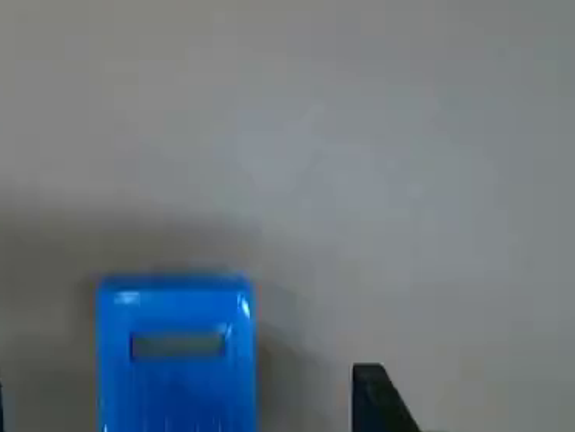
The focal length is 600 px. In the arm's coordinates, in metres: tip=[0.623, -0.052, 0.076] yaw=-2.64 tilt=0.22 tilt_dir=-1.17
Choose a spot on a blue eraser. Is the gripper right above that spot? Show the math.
Blue eraser: at (176, 398)
Where the gripper would land: (186, 344)
Offset right in the image ≈ -0.003 m
Offset up in the image ≈ -0.016 m
Image right, in the arm's axes = (cos(yaw), sin(yaw)) = (cos(-2.64), sin(-2.64)) = (-0.877, -0.481)
Image up, in the arm's axes = (-sin(yaw), cos(yaw)) = (0.481, -0.877)
Move = offset right × image right + offset up × image up = -0.003 × (-0.877, -0.481) + (-0.016) × (0.481, -0.877) = (-0.005, 0.015) m
Goal = tip + move = (0.623, -0.052) + (-0.005, 0.015) = (0.618, -0.037) m
Length of the move = √((-0.005)² + 0.015²) = 0.016 m
Lined up (within 0.02 m)? 0.016 < 0.02, so yes
